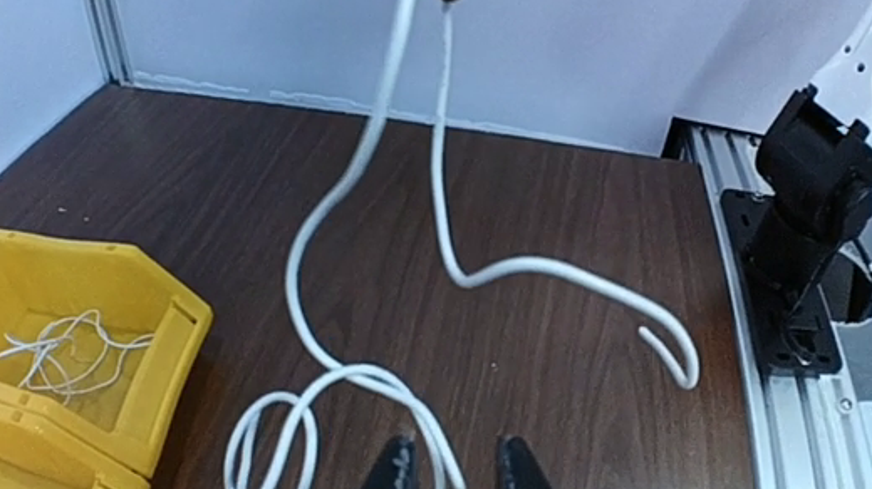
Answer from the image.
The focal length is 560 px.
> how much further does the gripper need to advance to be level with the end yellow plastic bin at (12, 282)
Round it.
Roughly 19 cm
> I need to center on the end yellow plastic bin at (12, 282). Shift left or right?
Left
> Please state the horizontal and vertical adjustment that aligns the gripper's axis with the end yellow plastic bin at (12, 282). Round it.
32 cm left; 12 cm down
